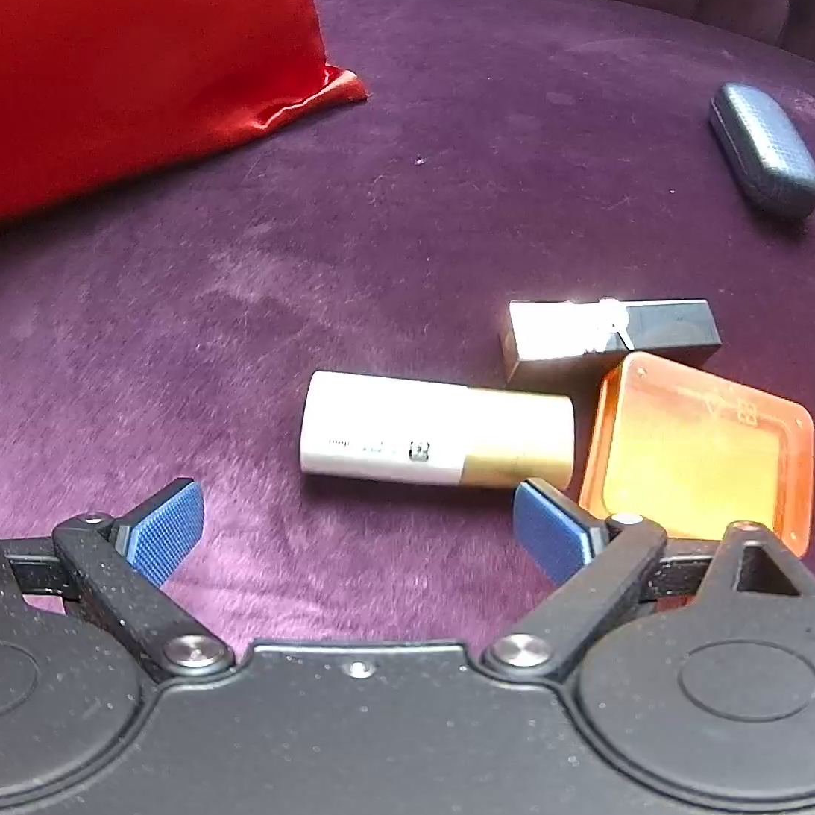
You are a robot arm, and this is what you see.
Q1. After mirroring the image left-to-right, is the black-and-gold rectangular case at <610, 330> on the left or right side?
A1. Left

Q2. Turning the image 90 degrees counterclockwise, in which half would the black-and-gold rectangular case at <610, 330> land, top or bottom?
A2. Top

